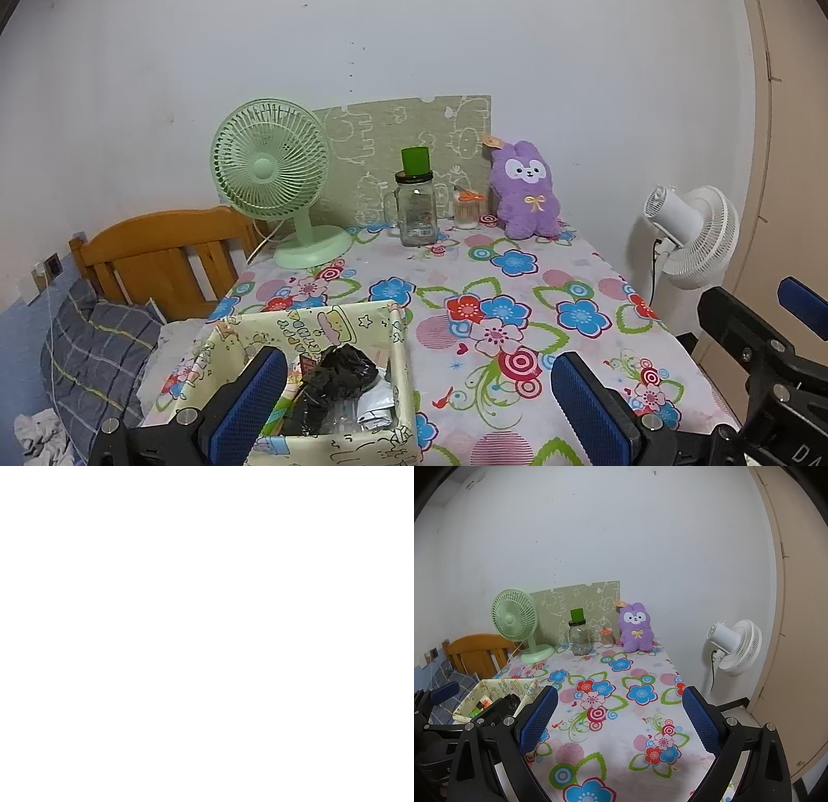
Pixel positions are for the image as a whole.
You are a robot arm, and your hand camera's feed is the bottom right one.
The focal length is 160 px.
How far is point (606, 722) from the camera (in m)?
0.31
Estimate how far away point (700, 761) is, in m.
0.19
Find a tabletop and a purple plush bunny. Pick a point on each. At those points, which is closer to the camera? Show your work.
Tabletop: pixel (641, 724), depth ≈ 30.0 cm
Purple plush bunny: pixel (635, 629), depth ≈ 61.6 cm
Compare the depths: 30.0 < 61.6
Closer: tabletop
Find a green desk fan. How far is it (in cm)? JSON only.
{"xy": [516, 621], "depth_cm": 48.8}
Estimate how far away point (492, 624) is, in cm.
70.0
